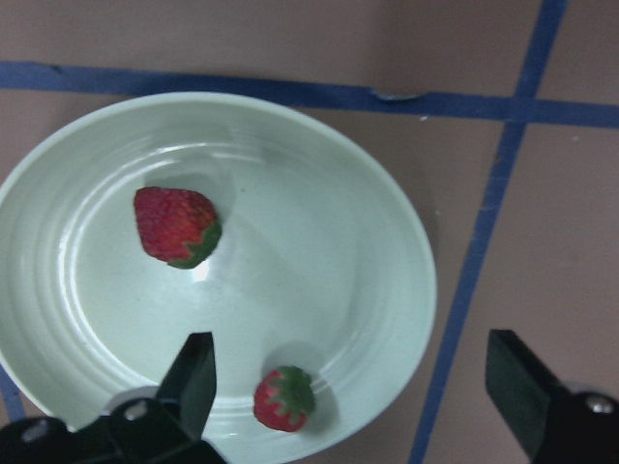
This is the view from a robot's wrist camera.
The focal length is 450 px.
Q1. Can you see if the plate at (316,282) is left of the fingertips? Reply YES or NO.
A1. YES

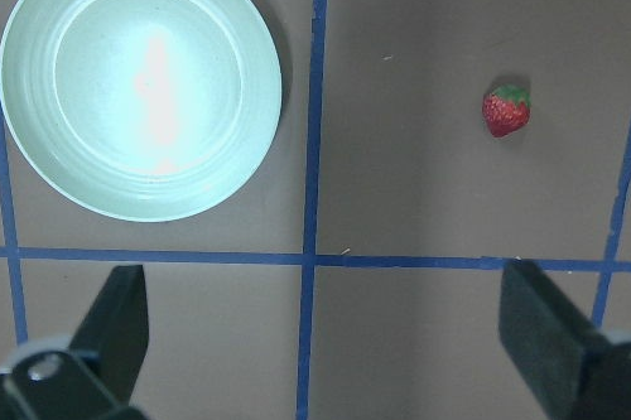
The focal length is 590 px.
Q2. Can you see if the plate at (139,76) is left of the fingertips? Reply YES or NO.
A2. YES

